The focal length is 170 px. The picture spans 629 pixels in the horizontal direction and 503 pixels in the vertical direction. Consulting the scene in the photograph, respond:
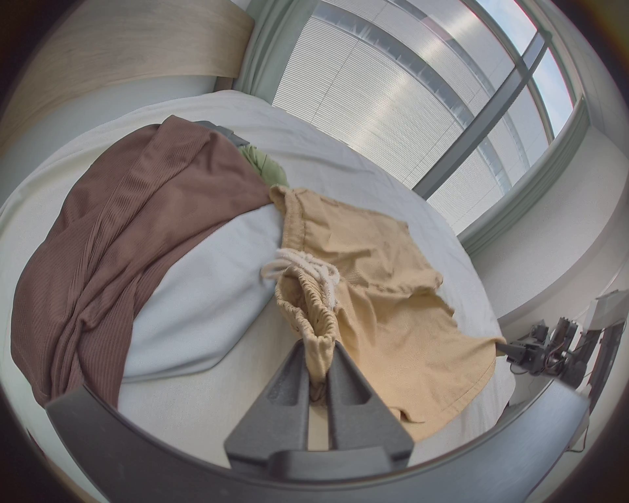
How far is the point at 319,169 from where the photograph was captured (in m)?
0.46

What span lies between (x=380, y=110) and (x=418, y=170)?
58.4cm

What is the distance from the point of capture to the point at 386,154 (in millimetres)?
1109

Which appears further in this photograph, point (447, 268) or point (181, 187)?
point (447, 268)

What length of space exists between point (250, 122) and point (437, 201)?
1.53m

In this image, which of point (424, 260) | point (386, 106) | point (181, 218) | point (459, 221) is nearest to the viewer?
point (181, 218)

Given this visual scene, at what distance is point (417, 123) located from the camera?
915 millimetres

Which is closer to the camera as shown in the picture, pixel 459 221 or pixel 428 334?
pixel 428 334

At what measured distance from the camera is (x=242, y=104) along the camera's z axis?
574 millimetres

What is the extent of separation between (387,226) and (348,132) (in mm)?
936

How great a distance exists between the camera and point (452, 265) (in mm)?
615

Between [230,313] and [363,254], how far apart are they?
8.25 inches

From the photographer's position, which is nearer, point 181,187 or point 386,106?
point 181,187

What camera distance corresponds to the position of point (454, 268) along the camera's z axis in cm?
60.1

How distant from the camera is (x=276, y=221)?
0.22m

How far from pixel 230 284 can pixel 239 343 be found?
0.06 meters

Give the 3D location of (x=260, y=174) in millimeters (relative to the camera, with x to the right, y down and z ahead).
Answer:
(-90, -131, 260)

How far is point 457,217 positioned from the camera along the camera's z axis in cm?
135.6

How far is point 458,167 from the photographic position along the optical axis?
1030mm

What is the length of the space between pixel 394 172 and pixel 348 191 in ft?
3.39

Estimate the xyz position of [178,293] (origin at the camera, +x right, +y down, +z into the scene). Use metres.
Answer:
(-0.111, 0.034, 0.114)

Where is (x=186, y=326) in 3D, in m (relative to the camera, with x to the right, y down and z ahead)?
(-0.106, 0.060, 0.113)

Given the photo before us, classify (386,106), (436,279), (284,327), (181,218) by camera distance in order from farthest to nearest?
(386,106) → (436,279) → (284,327) → (181,218)
